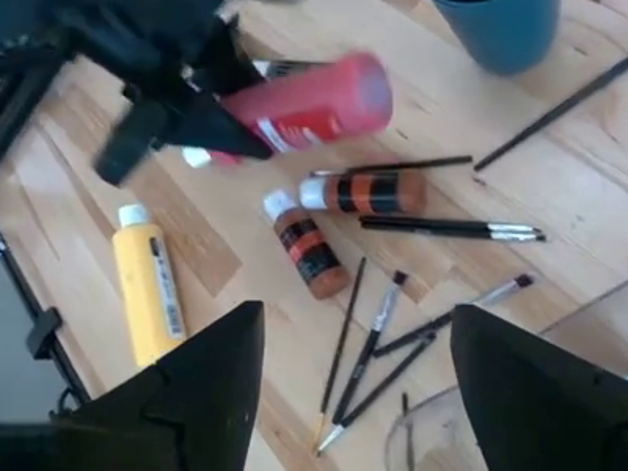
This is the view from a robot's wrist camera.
[request] From this camera angle, which side of the thin dark brush handle at (627, 63) should you avoid searching to find the yellow bottle at (156, 325): left or right? Answer in JSON.
[reply] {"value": "right"}
[request] If the photo were rotated 180 degrees, which side of the yellow bottle at (156, 325) would the thin dark brush handle at (627, 63) be on, left or right? Answer in JSON.
[reply] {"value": "left"}
[request] If you read the image row by row starting at the bottom edge, which of the yellow bottle at (156, 325) or the thin dark brush handle at (627, 63) comes up first? Answer in JSON.
[reply] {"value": "the yellow bottle"}
